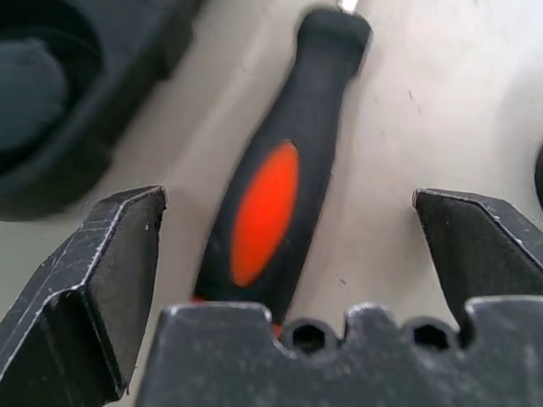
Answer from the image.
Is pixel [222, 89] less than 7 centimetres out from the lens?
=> no
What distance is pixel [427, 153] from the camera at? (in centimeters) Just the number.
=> 11.4
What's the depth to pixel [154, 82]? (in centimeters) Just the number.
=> 10.9
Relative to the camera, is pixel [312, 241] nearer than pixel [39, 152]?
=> no
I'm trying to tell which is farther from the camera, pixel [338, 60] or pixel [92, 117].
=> pixel [338, 60]
